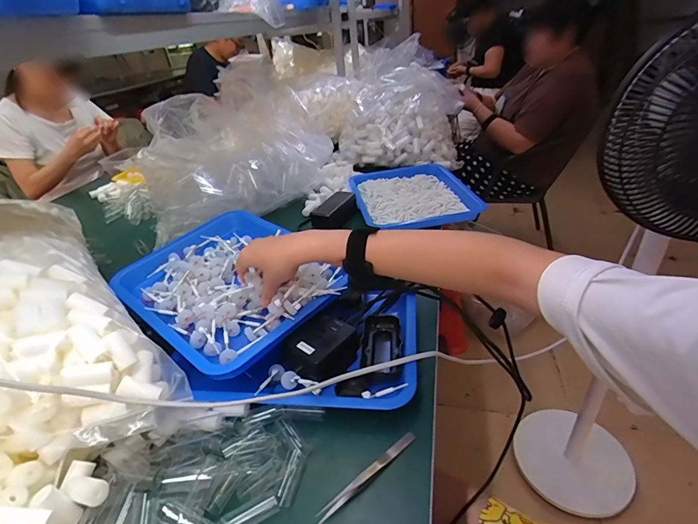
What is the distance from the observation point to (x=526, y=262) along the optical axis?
0.351 metres

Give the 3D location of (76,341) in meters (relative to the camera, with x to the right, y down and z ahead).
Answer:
(-0.276, 0.080, 0.385)

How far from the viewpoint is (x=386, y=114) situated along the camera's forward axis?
3.685 ft

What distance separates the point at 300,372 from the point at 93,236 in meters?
0.774

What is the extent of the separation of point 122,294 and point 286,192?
0.495m

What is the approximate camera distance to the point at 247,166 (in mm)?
866

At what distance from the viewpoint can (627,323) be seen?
0.270m

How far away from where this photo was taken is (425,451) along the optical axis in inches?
15.97

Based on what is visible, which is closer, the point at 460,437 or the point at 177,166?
the point at 177,166

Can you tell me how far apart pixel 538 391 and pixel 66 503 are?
143.3 cm

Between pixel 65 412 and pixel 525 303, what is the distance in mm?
449

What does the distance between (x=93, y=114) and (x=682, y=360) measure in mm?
1892

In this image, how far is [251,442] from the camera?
0.419 m

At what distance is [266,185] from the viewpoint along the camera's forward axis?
0.900m

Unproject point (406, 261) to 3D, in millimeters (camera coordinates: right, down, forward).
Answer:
(61, 0, 399)

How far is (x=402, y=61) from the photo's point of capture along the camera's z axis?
8.342 feet

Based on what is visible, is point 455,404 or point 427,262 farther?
point 455,404

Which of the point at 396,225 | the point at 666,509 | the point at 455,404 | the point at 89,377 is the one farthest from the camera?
the point at 455,404

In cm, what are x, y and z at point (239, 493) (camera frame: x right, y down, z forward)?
(-10.8, 22.7, 37.4)

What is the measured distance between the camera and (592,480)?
3.406 ft

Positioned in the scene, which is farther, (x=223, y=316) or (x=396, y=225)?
(x=396, y=225)

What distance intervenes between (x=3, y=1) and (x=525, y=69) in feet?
5.772

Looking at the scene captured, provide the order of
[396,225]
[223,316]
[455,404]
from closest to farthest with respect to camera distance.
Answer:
[223,316] → [396,225] → [455,404]
